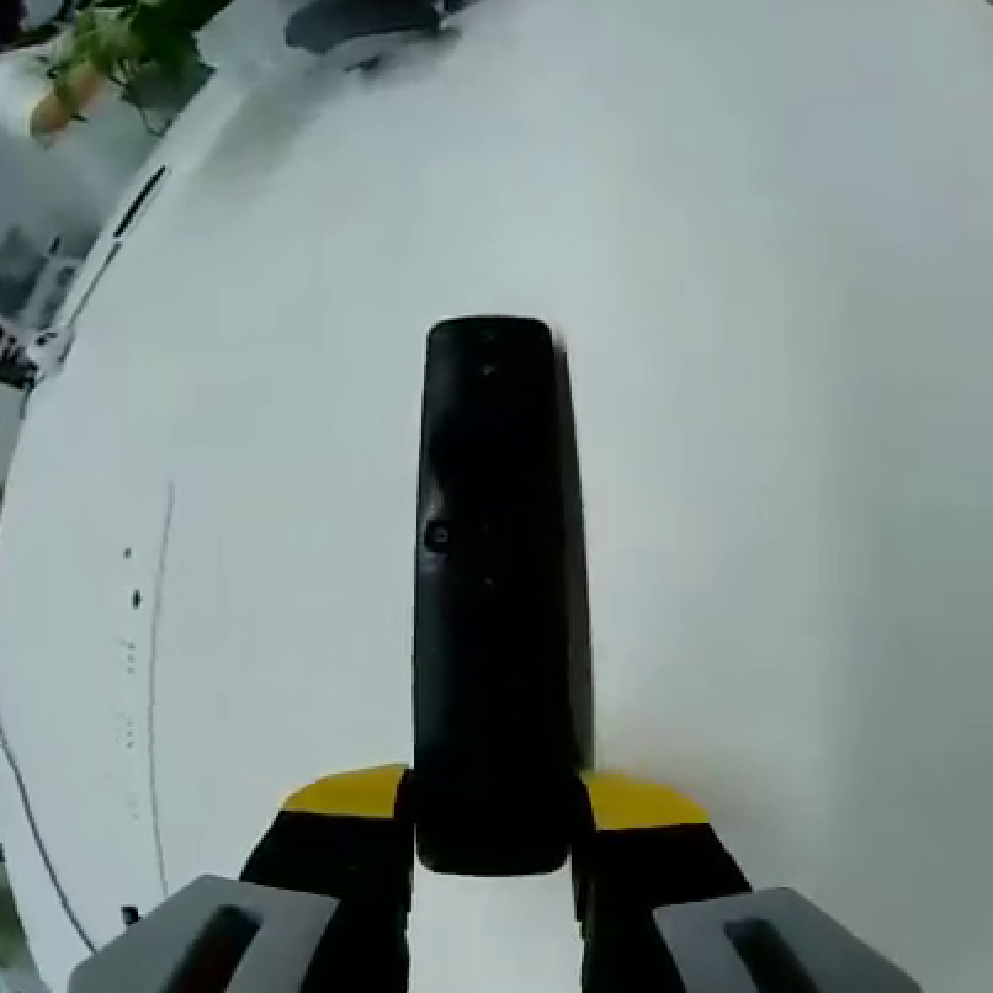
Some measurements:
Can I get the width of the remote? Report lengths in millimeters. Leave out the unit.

36

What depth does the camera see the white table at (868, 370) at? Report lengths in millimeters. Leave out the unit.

116

